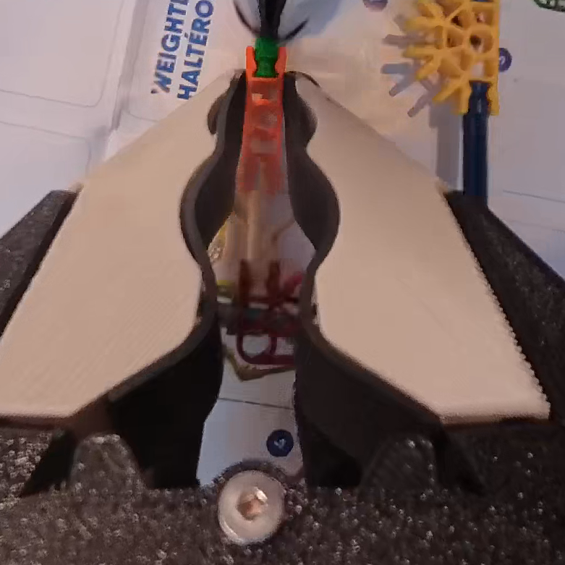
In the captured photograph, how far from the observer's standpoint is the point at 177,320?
7.7 centimetres

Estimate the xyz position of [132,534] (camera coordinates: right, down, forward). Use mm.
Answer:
(-13, 20, 57)

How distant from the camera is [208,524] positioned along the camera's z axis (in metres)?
0.06

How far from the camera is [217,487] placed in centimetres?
6.2

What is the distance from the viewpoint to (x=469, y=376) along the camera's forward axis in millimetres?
73

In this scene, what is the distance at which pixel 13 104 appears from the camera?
5.51 inches

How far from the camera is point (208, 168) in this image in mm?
98

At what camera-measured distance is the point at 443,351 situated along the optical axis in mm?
75

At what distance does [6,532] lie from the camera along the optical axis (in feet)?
0.18

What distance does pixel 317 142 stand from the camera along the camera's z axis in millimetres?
104
